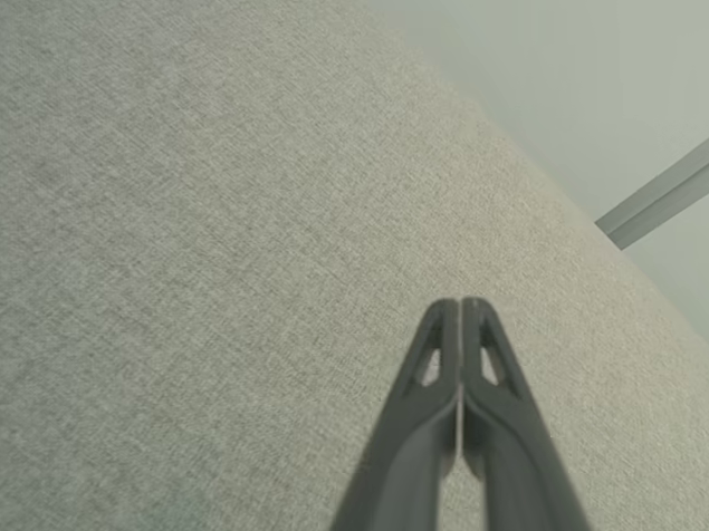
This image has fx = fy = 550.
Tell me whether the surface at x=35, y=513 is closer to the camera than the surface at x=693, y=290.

yes

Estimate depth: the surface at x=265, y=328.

roughly 18 cm

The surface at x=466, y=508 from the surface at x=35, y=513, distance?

roughly 13 cm

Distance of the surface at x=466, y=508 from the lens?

roughly 19 cm

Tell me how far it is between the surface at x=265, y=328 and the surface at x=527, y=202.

roughly 23 cm

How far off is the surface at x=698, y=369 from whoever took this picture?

roughly 37 cm

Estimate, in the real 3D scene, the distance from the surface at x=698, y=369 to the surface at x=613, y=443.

roughly 17 cm

